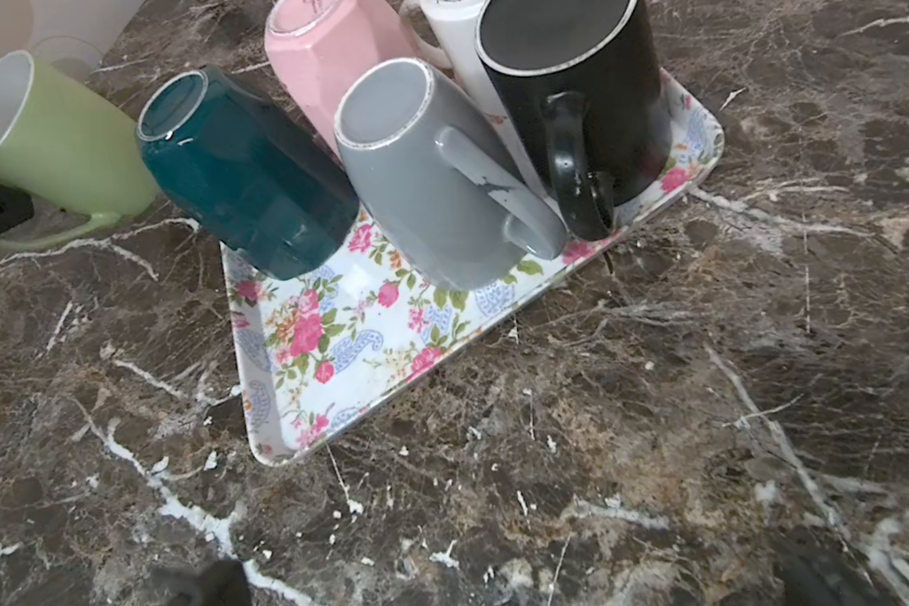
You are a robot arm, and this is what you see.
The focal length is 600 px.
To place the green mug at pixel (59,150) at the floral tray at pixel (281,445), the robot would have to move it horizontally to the right in the image.
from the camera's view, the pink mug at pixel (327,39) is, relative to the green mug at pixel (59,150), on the right.
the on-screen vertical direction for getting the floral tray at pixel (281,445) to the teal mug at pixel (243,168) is up
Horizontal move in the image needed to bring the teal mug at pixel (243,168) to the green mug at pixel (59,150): left.
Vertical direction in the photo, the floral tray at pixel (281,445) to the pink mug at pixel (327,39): up.
